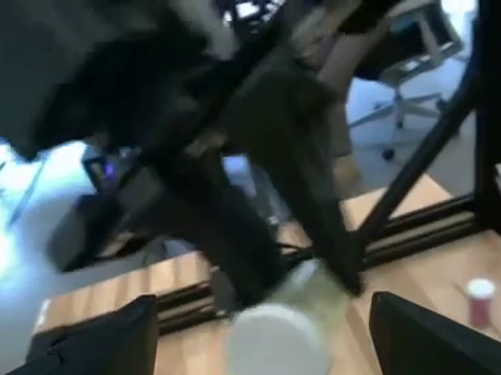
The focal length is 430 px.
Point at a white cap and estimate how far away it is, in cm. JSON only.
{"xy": [276, 346], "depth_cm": 10.2}
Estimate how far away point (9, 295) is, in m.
2.467
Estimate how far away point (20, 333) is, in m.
2.152
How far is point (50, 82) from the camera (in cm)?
10.6
